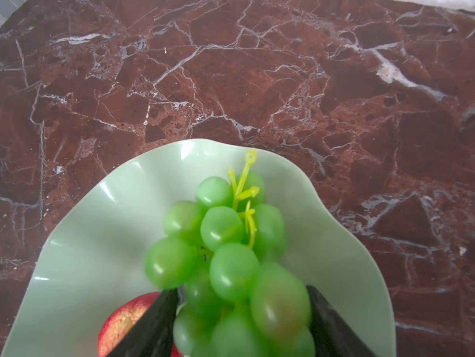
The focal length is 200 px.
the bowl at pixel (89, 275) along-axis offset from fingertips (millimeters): 47
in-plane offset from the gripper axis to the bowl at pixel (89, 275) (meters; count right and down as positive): (-0.113, 0.045)
